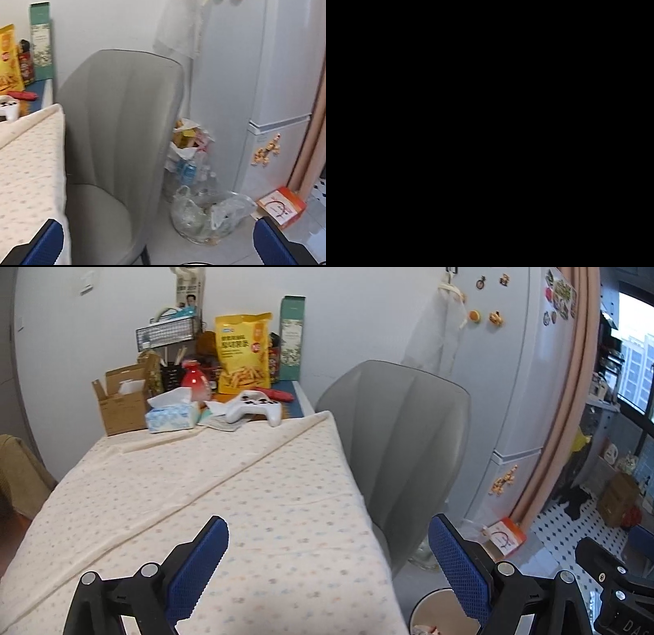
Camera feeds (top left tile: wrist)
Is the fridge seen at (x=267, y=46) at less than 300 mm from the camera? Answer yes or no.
No

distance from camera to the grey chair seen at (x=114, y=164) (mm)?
751 mm

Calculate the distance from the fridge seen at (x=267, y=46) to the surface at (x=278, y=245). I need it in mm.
874 mm

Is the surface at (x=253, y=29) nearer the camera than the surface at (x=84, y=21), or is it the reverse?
The surface at (x=253, y=29)

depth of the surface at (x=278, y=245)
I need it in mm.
81 mm

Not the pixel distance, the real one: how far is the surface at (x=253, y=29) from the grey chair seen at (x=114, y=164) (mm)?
718 mm

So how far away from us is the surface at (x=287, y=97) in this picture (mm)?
947 mm

